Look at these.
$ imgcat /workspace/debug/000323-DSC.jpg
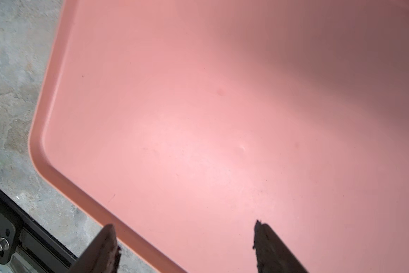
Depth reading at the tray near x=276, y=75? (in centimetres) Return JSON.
{"result_cm": 17.3}
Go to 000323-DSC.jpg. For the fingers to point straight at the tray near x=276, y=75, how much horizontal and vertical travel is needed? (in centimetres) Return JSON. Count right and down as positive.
{"right_cm": 6.9, "down_cm": -2.7}
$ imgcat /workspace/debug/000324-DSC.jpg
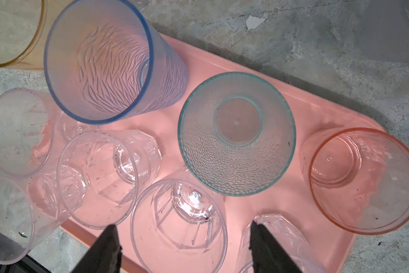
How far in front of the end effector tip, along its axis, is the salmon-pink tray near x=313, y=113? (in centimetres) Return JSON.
{"result_cm": 16.1}
